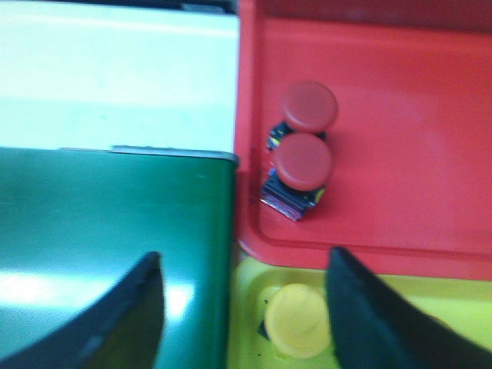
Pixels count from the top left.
> The red button @ (303, 157) width?
[1] 35 millimeters
[2] 20 millimeters
[1]
